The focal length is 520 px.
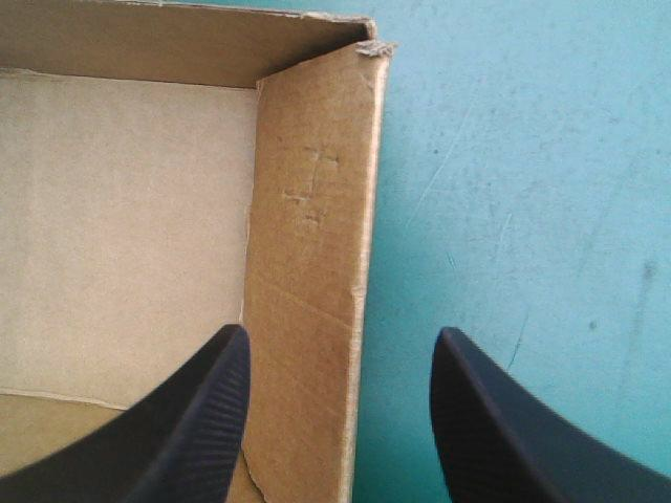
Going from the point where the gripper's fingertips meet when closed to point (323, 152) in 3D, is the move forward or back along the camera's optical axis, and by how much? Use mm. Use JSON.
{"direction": "forward", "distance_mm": 63}

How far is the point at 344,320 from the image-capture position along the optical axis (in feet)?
0.555

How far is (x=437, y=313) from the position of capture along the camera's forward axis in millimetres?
268

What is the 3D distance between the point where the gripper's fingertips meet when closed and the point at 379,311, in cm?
15.0

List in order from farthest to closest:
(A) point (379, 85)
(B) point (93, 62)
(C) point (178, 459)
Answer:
(B) point (93, 62)
(A) point (379, 85)
(C) point (178, 459)

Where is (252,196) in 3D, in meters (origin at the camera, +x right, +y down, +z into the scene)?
(-0.042, -0.016, 0.264)

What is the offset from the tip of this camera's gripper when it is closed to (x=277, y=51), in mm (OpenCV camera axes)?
(-23, -99, 75)

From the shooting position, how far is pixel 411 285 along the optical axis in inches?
10.58

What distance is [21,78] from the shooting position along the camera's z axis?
269 millimetres

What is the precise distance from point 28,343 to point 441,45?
267mm

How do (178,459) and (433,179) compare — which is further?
(433,179)

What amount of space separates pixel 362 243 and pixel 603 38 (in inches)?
7.11

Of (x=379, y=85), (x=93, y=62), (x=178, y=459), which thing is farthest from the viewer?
(x=93, y=62)

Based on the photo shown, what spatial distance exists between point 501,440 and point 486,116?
21.1 cm

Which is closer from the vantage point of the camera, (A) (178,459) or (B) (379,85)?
(A) (178,459)

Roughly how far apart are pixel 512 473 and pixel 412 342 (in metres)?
0.200

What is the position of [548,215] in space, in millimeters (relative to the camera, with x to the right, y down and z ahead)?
(108, -6, 261)

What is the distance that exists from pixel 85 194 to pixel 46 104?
5.0 centimetres

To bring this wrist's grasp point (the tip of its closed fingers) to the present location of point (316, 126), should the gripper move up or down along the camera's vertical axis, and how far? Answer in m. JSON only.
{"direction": "up", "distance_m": 0.069}

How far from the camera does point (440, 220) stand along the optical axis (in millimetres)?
266

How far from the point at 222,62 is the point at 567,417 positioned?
0.779ft

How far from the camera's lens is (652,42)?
9.90 inches

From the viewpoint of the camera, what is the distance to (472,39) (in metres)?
0.261

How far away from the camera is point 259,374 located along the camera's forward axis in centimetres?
23.4

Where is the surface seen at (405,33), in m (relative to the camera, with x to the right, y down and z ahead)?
(0.036, -0.098, 0.264)

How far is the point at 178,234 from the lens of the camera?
0.880 ft

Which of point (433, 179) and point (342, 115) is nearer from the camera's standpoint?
point (342, 115)
